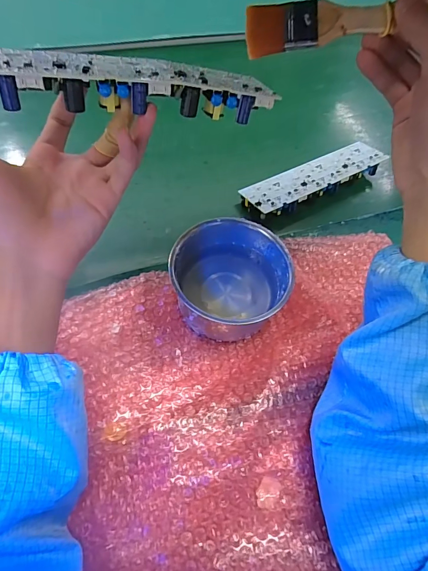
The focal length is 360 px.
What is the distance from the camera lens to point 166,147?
1.809 feet

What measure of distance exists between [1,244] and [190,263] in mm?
188

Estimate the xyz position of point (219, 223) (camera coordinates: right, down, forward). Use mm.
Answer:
(6, -67, 385)

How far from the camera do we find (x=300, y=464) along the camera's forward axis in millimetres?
328

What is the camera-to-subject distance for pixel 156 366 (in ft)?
1.142

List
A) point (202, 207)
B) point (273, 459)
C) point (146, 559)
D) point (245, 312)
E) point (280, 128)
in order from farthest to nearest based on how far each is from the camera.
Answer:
point (280, 128), point (202, 207), point (245, 312), point (273, 459), point (146, 559)

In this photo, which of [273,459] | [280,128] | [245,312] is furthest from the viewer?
[280,128]

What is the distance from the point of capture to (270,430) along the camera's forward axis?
0.333m

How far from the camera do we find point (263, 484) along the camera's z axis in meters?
0.317

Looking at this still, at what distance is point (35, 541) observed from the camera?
23.7cm

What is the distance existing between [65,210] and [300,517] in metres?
0.324

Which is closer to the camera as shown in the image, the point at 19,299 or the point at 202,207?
the point at 19,299

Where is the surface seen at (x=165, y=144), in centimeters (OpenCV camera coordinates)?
(-7.5, -21.9, 55.4)

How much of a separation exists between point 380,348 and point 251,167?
0.362 metres

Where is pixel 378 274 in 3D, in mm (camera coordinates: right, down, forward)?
(127, -9, 275)

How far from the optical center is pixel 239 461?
1.043 ft

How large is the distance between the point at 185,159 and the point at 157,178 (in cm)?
5.9

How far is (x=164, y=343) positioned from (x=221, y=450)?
0.115 metres

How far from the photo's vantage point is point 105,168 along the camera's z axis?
289 mm

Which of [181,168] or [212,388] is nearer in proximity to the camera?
[212,388]

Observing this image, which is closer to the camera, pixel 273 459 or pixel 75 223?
pixel 75 223

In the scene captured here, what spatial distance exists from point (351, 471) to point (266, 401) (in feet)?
0.314

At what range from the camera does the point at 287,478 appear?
1.053 ft
